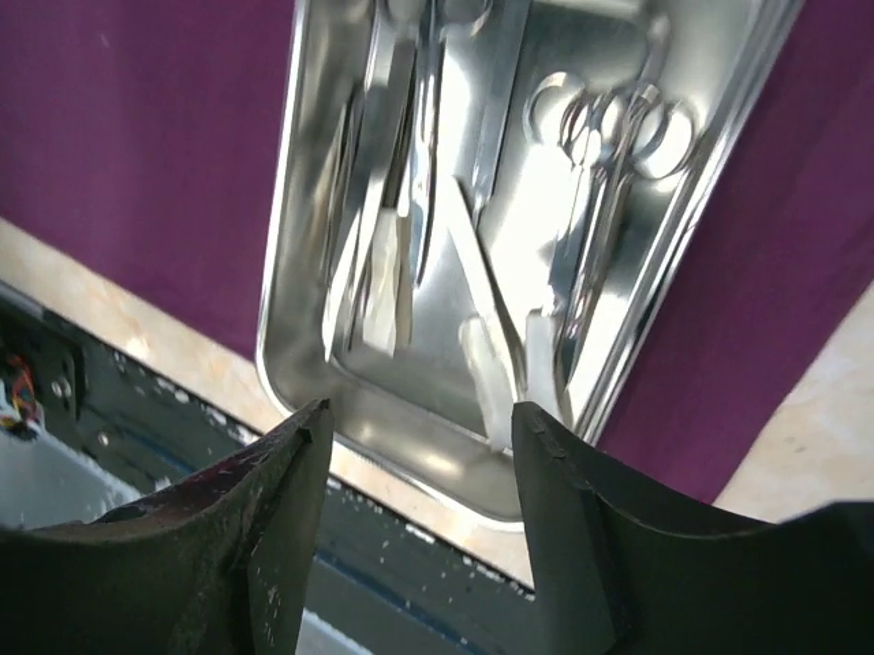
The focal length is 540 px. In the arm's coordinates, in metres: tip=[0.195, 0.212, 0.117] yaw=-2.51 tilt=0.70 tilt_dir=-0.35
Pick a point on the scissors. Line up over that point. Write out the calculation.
Scissors: pixel (451, 21)
Spot straight below the gripper: (524, 314)
Error right in the picture ≈ -0.036 m
Error up in the picture ≈ 0.120 m
Picture right, in the arm's axes = (cos(yaw), sin(yaw)) = (cos(-2.51), sin(-2.51)) = (-0.807, -0.590)
Picture up, in the arm's axes = (-sin(yaw), cos(yaw)) = (0.590, -0.807)
Move = error right × picture right + error up × picture up = -0.036 × (-0.807, -0.590) + 0.120 × (0.590, -0.807) = (0.100, -0.076) m
New position = tip + move = (0.195, 0.212) + (0.100, -0.076) = (0.295, 0.136) m
Length of the move = √(0.100² + (-0.076)²) = 0.126 m
Lined up before moving (within 0.02 m)? 0.126 ≥ 0.02, so no
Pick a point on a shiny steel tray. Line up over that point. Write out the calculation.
Shiny steel tray: pixel (407, 396)
Spot straight below the gripper: (524, 314)
Error right in the picture ≈ -0.061 m
Error up in the picture ≈ -0.053 m
Picture right, in the arm's axes = (cos(yaw), sin(yaw)) = (cos(-2.51), sin(-2.51)) = (-0.807, -0.590)
Picture up, in the arm's axes = (-sin(yaw), cos(yaw)) = (0.590, -0.807)
Move = error right × picture right + error up × picture up = -0.061 × (-0.807, -0.590) + (-0.053) × (0.590, -0.807) = (0.018, 0.079) m
New position = tip + move = (0.195, 0.212) + (0.018, 0.079) = (0.213, 0.291) m
Length of the move = √(0.018² + 0.079²) = 0.081 m
Lined up before moving (within 0.02 m)? 0.081 ≥ 0.02, so no
